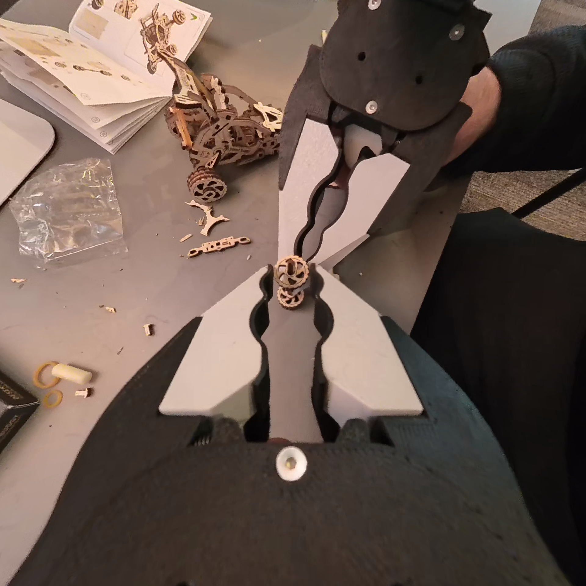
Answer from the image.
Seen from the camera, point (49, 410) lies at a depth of 192 millimetres.
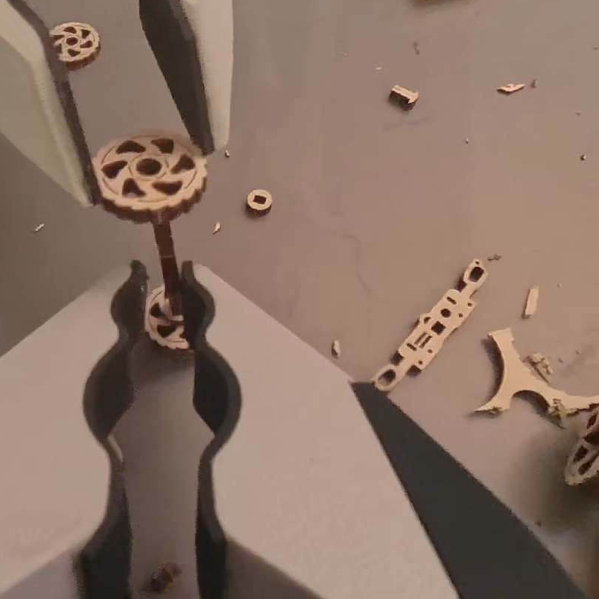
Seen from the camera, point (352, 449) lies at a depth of 86 millimetres.
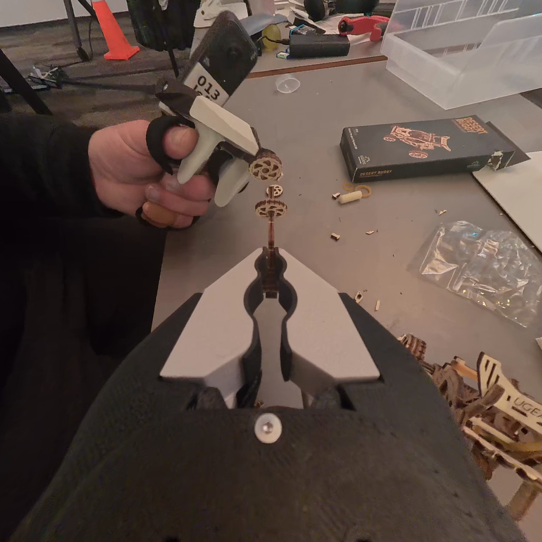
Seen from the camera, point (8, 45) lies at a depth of 3036 millimetres.
